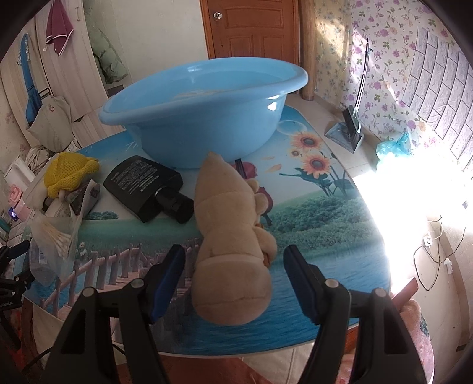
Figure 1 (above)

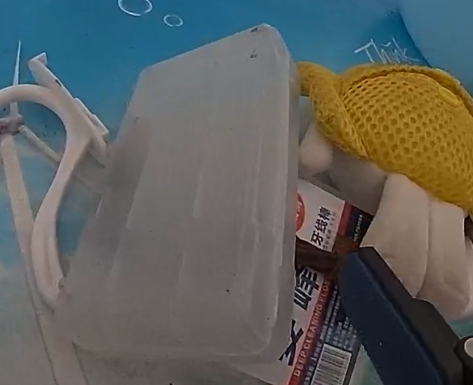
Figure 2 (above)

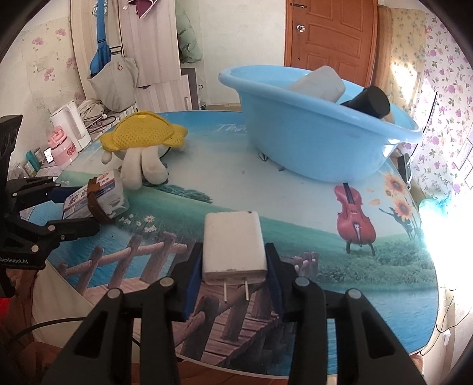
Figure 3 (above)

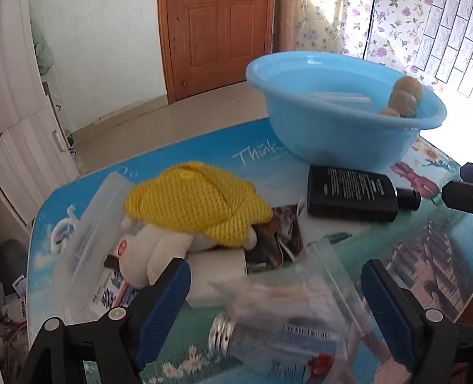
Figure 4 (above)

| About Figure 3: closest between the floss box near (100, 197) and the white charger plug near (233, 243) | white charger plug |
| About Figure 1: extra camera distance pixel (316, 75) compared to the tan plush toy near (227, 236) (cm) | 121.4 |
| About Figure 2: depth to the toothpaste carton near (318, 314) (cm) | 13.7 |
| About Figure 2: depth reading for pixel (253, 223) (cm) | 11.3 |
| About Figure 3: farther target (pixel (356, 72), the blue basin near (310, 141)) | pixel (356, 72) |
